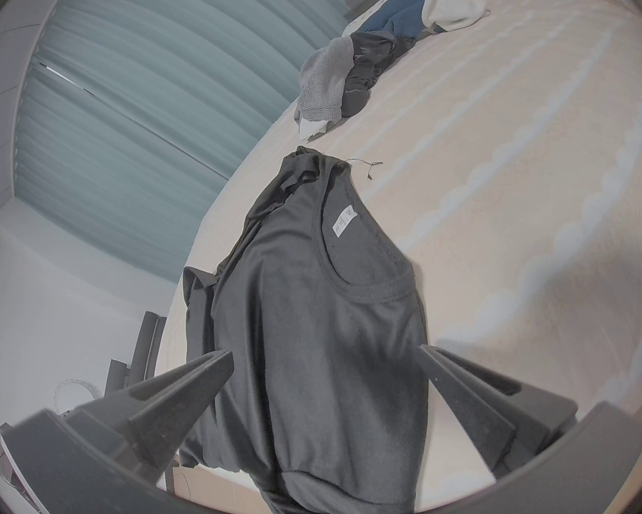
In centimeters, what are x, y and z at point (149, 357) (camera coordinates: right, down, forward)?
(-176.0, 104.4, 155.1)

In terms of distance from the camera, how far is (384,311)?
127mm

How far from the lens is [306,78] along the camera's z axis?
0.287 metres

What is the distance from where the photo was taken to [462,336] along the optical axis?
0.088 metres

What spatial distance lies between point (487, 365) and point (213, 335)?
0.375m

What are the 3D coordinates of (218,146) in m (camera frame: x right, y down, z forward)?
(-0.779, -0.832, 1.297)

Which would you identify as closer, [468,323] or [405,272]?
[468,323]

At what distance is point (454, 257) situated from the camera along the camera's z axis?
109mm

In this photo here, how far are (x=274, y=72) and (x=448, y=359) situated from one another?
163.2 centimetres

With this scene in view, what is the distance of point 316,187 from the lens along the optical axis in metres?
0.257

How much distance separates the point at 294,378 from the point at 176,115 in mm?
1752

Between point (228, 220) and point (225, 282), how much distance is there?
0.302 m

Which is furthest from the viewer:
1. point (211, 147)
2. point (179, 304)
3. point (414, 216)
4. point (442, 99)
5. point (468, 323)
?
point (211, 147)

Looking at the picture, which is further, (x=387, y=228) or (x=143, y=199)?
(x=143, y=199)

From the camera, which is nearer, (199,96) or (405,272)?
(405,272)

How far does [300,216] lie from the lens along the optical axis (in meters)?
0.256

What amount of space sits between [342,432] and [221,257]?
0.459m

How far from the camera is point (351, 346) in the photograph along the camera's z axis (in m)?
0.132

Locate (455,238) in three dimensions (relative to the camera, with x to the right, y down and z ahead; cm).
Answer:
(8.5, -1.1, 11.2)

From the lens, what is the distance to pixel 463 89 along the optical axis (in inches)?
5.79

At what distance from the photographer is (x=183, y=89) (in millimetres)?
941

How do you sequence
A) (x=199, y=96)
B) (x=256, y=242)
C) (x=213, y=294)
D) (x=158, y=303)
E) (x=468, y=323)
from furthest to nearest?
(x=158, y=303) → (x=199, y=96) → (x=213, y=294) → (x=256, y=242) → (x=468, y=323)

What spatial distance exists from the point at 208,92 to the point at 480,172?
164.7 centimetres
